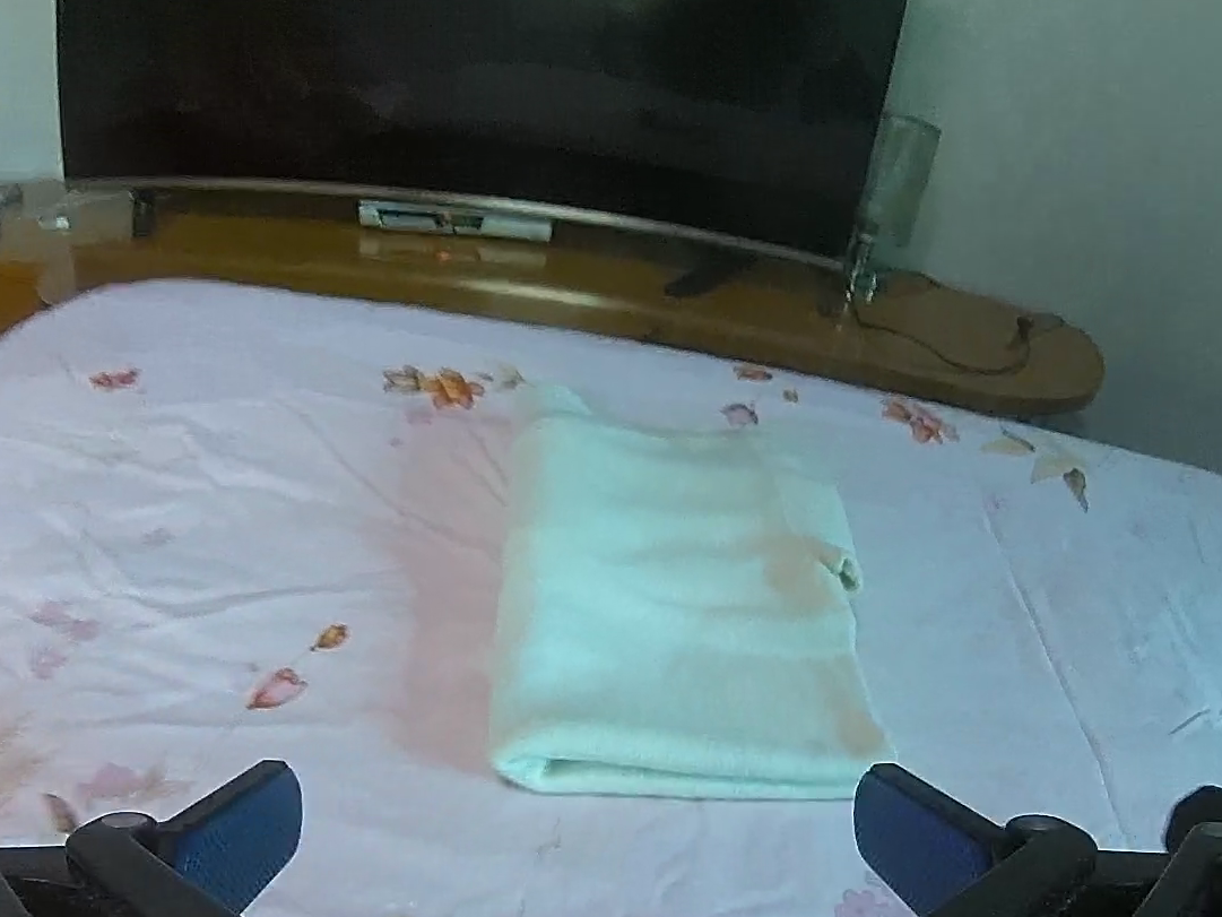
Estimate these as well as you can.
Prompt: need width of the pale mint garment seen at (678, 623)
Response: 0.175 m or so.

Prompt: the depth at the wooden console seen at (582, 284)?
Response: I'd estimate 1.037 m.

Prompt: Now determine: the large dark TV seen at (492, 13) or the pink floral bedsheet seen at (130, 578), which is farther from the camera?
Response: I think the large dark TV.

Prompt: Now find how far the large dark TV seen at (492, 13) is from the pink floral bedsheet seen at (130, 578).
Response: They're about 0.869 m apart.

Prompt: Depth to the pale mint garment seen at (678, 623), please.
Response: The depth is 0.402 m.

